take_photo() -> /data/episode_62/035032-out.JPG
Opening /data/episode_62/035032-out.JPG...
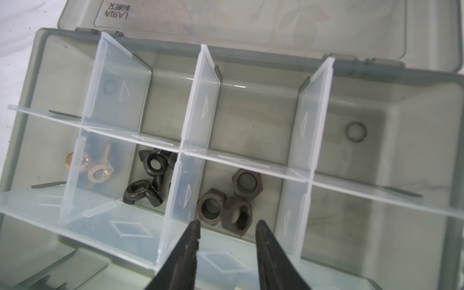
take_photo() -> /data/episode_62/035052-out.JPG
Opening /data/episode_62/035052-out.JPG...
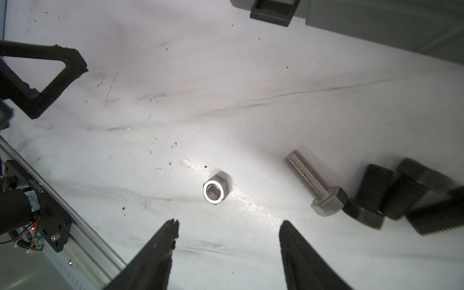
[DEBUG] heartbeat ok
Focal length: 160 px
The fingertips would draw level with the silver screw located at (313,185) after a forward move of 1.4 inches.
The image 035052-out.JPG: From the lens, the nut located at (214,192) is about 6.7 inches away.
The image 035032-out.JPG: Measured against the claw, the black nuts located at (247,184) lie right.
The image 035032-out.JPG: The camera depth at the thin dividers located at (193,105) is 3.9 inches.
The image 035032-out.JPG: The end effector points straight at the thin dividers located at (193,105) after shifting 0.7 inches left and 2.3 inches up.
